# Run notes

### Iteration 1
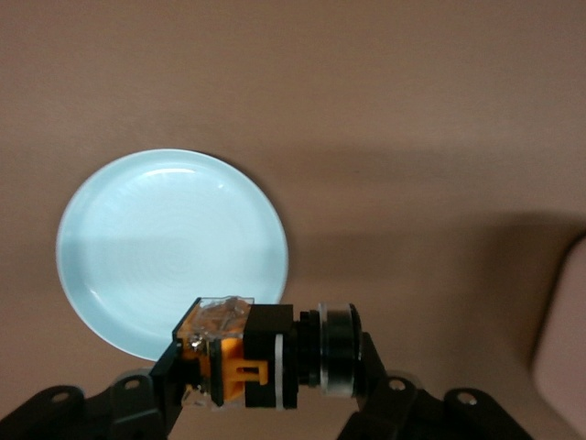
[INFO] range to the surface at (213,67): 28 centimetres
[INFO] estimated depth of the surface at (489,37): 30 centimetres
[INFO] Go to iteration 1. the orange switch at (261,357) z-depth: 13 centimetres
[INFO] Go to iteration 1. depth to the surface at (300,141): 30 centimetres

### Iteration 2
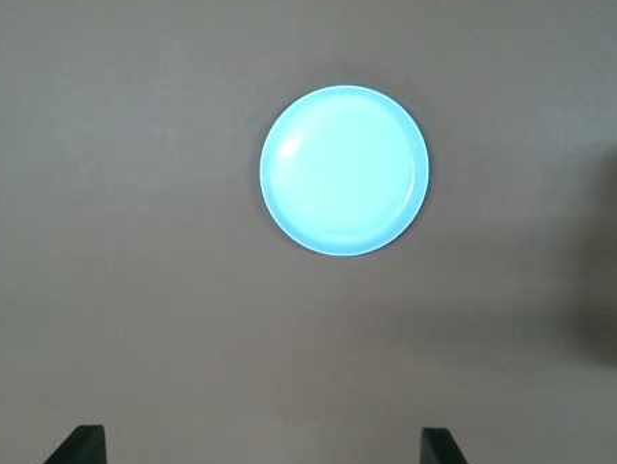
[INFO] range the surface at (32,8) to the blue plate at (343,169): 40 centimetres
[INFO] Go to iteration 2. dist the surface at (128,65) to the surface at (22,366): 39 centimetres
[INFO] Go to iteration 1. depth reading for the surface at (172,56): 28 centimetres
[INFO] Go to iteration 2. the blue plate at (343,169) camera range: 61 centimetres
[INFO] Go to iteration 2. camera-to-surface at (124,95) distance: 62 centimetres
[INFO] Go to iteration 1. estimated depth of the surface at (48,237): 30 centimetres
